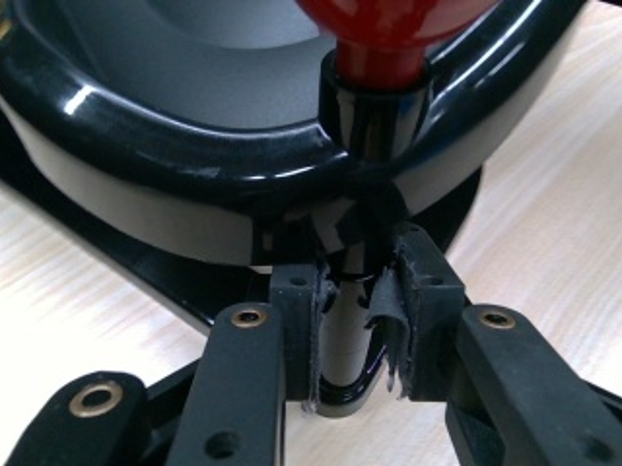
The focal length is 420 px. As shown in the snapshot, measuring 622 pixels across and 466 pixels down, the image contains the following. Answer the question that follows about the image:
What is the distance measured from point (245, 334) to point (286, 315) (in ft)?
0.037

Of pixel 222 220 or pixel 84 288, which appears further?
pixel 84 288

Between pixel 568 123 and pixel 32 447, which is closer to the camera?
pixel 32 447

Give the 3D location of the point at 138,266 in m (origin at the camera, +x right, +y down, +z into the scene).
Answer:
(-0.071, 0.014, 0.175)

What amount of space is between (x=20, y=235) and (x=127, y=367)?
93 mm

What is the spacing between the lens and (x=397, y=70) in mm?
56

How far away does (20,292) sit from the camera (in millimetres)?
176

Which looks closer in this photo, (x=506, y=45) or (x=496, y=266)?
(x=506, y=45)

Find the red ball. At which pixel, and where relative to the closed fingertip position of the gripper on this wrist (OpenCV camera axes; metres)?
(387, 33), offset (-0.001, -0.031, -0.064)

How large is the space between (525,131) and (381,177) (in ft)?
0.703

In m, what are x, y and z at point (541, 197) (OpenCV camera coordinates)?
(0.116, -0.018, 0.210)

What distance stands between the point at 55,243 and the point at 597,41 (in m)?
0.387

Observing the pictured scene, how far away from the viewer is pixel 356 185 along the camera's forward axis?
70 millimetres

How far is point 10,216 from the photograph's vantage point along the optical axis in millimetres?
203

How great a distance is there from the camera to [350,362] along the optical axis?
11.0 cm

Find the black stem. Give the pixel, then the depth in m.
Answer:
[343, 340], 0.100 m

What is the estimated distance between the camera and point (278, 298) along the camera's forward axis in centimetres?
7.7

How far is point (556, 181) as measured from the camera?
0.218 meters

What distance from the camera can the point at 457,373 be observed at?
2.88 inches
